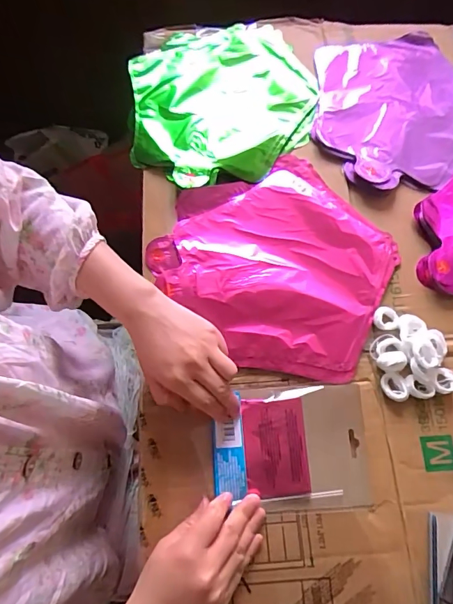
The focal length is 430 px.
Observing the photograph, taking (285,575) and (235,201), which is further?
(235,201)

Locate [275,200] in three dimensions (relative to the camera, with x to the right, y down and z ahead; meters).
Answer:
(0.059, -0.122, 0.513)

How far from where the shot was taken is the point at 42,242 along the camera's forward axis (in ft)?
1.338

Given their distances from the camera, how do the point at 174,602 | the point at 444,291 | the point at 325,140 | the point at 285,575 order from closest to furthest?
the point at 174,602, the point at 285,575, the point at 444,291, the point at 325,140

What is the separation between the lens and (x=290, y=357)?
45.0cm

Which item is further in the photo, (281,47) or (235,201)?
(281,47)

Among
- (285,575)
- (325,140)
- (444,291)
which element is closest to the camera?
(285,575)

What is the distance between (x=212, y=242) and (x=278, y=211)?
3.48 inches

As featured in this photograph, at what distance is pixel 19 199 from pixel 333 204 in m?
0.345

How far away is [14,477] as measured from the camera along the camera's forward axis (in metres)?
0.319

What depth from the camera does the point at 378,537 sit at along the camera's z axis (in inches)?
15.77

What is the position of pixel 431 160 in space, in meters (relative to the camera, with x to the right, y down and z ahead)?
(0.259, -0.179, 0.536)

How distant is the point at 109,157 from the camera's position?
1.018 metres

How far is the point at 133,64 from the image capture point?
0.591 m

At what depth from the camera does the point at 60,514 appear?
1.247 feet

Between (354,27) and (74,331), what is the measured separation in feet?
1.995

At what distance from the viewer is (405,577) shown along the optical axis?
1.278ft

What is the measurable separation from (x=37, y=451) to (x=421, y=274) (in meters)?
0.437

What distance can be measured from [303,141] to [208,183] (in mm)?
144

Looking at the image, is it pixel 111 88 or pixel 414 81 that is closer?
pixel 414 81

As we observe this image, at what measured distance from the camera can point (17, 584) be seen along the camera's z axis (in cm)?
31.9

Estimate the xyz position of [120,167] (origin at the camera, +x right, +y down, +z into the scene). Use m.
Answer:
(-0.259, -0.328, 1.035)

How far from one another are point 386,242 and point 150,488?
1.224 ft
